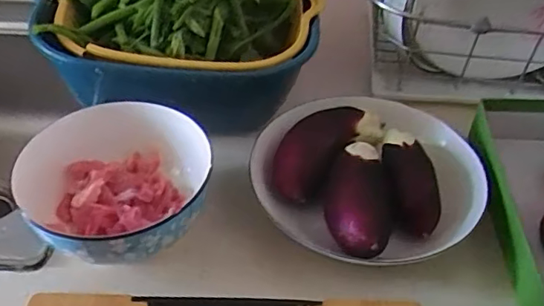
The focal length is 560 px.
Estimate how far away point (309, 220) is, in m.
0.42
